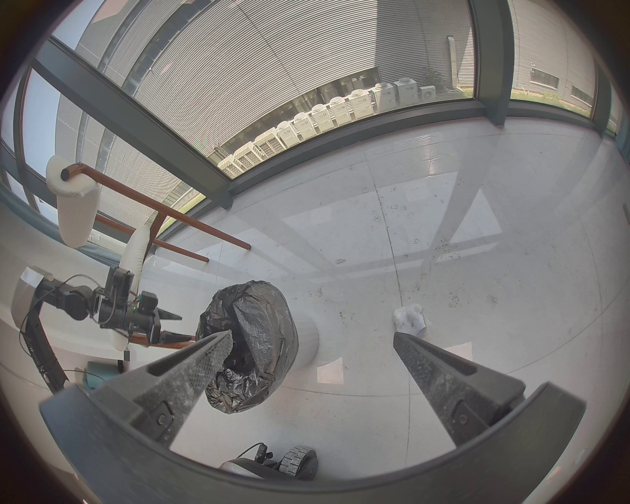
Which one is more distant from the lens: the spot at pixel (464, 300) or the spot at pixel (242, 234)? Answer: spot at pixel (242, 234)
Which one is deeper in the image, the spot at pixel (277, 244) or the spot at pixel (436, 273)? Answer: spot at pixel (277, 244)
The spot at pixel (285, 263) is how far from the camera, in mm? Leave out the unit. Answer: 612
